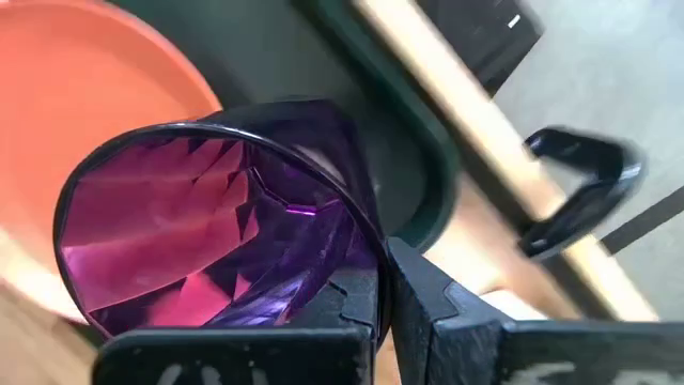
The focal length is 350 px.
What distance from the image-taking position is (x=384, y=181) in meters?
0.272

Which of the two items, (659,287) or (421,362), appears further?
(659,287)

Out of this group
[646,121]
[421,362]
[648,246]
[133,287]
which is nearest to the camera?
[421,362]

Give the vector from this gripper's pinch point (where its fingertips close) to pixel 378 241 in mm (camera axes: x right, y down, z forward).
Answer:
(-2, -6, -16)

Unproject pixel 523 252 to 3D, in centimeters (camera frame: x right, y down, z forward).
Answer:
(12.9, 4.5, 25.6)

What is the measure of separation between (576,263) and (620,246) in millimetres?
1135

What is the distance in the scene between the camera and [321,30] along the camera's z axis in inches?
9.51

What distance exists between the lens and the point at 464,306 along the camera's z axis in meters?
0.064

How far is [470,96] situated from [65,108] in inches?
12.23

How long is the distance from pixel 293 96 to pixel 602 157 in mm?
227

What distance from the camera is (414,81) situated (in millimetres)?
237

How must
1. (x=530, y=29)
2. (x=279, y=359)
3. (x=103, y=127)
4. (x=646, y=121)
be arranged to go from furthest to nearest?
(x=646, y=121)
(x=530, y=29)
(x=103, y=127)
(x=279, y=359)

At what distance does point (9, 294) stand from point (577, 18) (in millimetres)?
1305

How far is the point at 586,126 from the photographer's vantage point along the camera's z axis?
103.3cm

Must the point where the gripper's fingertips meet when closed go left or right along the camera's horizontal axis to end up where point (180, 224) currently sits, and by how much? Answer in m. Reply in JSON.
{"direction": "left", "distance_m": 0.076}

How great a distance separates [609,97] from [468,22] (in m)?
0.735

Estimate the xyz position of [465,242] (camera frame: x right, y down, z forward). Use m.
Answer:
(0.094, 0.040, 0.278)

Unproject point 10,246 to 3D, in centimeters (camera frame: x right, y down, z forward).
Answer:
(-28.5, 4.5, 28.8)

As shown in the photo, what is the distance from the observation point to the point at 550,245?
23.7 cm

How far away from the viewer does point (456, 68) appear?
0.798ft

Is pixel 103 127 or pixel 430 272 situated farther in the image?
pixel 103 127

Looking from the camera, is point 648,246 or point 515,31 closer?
point 515,31

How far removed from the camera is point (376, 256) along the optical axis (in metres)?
0.088

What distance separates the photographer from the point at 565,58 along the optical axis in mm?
991

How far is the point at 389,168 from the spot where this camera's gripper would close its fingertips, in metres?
0.165

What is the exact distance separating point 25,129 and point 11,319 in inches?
8.03

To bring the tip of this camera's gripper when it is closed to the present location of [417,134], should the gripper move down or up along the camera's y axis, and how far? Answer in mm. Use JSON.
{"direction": "up", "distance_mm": 61}
